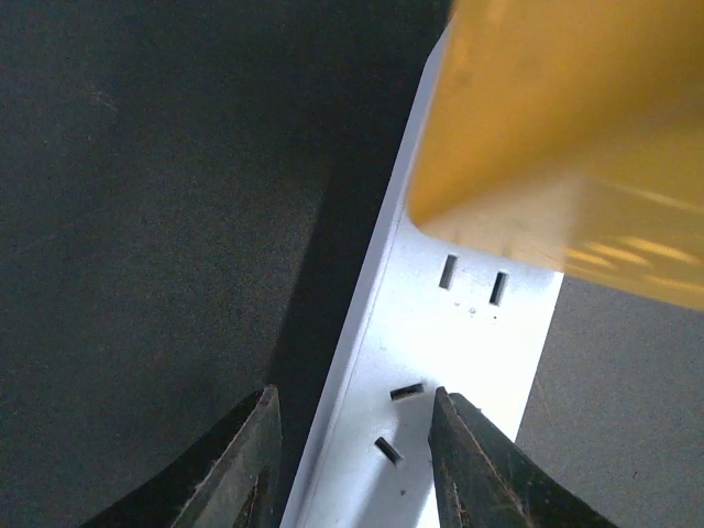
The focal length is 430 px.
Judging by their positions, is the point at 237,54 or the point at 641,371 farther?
the point at 641,371

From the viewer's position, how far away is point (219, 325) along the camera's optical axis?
0.113m

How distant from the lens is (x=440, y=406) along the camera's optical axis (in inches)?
3.48

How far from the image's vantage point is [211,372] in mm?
113

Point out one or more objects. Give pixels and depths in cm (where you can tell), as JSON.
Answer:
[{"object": "plug", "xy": [562, 132]}, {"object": "strip", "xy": [440, 352], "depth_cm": 9.4}]

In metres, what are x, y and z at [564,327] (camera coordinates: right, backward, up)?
(0.064, -0.129, -0.018)

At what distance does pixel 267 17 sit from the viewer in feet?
0.375

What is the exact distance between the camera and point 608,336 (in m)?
0.132

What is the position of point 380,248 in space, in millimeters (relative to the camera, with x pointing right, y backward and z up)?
(6, -96, 4)

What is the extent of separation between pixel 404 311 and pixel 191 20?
93mm

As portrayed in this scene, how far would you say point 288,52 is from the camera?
115 mm

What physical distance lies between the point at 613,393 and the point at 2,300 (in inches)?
6.76

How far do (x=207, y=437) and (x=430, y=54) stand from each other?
0.105 meters

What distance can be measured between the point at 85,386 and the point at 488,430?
3.82 inches

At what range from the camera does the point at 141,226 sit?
0.109 meters

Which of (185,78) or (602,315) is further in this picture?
(602,315)

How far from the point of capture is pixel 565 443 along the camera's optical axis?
13.0cm
